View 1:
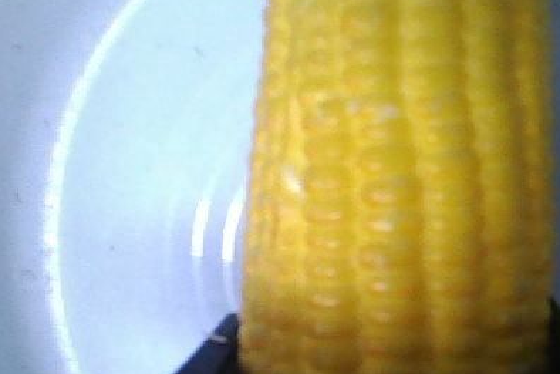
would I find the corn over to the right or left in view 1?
Right

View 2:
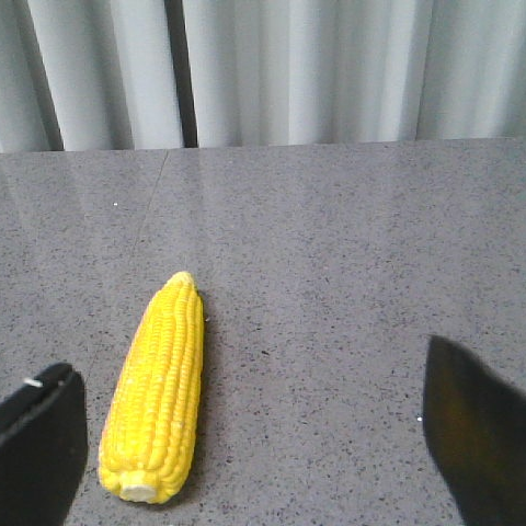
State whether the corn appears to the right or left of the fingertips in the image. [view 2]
Left

